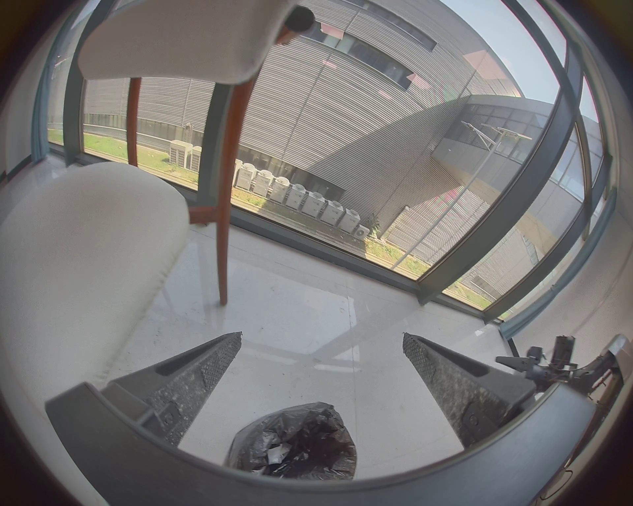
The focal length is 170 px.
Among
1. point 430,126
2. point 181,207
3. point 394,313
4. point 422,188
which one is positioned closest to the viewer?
point 181,207

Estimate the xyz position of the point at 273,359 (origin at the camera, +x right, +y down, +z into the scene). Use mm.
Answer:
(-141, 357, 509)

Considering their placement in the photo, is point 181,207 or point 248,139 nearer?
point 181,207

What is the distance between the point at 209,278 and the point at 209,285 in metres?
0.031

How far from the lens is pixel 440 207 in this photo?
0.811m

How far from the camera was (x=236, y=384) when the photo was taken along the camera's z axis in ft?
1.320

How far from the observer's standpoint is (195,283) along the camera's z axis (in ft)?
1.806

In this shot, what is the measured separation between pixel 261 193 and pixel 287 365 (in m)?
0.757

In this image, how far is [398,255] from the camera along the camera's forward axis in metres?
1.036

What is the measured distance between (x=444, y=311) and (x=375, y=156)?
136.9 cm

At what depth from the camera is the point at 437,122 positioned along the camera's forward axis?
0.526 meters

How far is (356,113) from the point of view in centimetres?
56.3

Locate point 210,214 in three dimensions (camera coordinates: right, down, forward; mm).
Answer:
(-196, -71, 283)

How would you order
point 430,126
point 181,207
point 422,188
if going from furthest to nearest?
1. point 422,188
2. point 430,126
3. point 181,207

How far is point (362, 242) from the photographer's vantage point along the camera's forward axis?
3.219ft

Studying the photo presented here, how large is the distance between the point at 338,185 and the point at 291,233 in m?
0.345

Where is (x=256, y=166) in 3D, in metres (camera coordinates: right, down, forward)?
(-0.277, -0.401, 0.719)

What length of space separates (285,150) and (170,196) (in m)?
0.591

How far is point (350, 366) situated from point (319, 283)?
40.4 cm

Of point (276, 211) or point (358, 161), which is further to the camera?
point (276, 211)

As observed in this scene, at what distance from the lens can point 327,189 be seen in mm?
789

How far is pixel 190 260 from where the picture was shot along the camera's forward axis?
59.8cm

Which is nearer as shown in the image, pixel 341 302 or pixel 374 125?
pixel 374 125
